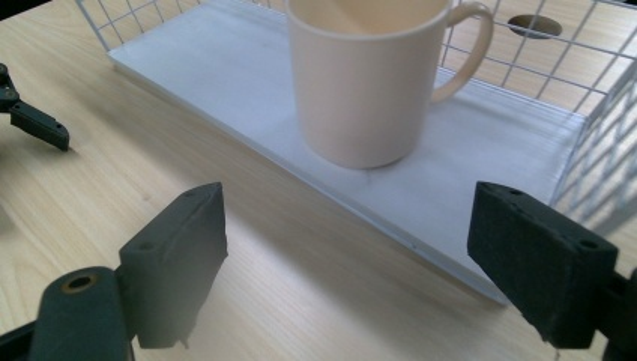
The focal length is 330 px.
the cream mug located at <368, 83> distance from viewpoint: 158 millimetres
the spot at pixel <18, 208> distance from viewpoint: 230 millimetres
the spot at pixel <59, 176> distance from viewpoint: 246 millimetres
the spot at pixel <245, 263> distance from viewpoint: 193 millimetres
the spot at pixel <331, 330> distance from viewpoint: 168 millimetres
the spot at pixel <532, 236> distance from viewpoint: 75 millimetres
